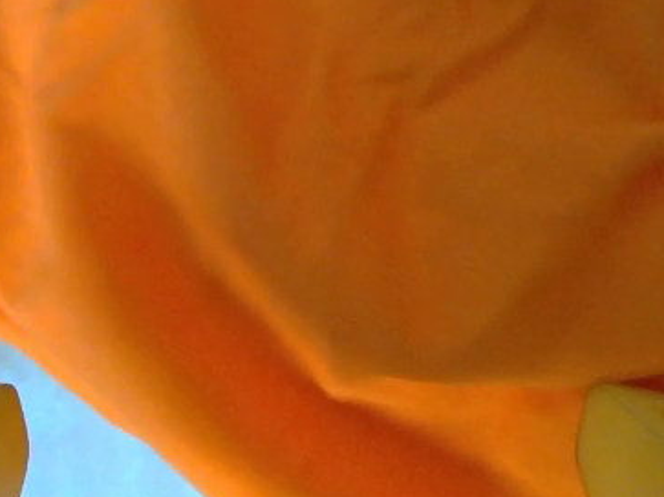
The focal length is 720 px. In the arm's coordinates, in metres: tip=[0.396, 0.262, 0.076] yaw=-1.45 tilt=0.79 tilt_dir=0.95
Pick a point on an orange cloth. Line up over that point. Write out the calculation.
Orange cloth: at (361, 77)
Spot straight below the gripper: (373, 389)
Offset right in the picture ≈ -0.004 m
Offset up in the picture ≈ 0.047 m
Picture right, in the arm's axes = (cos(yaw), sin(yaw)) = (cos(-1.45), sin(-1.45)) = (0.121, -0.993)
Picture up, in the arm's axes = (-sin(yaw), cos(yaw)) = (0.993, 0.121)
Move = offset right * picture right + offset up * picture up = -0.004 * (0.121, -0.993) + 0.047 * (0.993, 0.121) = (0.046, 0.010) m
Goal = tip + move = (0.396, 0.262) + (0.046, 0.010) = (0.442, 0.272) m
Distance to move = sqrt(0.046^2 + 0.010^2) = 0.047 m
Lined up before the move (within 0.02 m)? 0.047 >= 0.02, so no
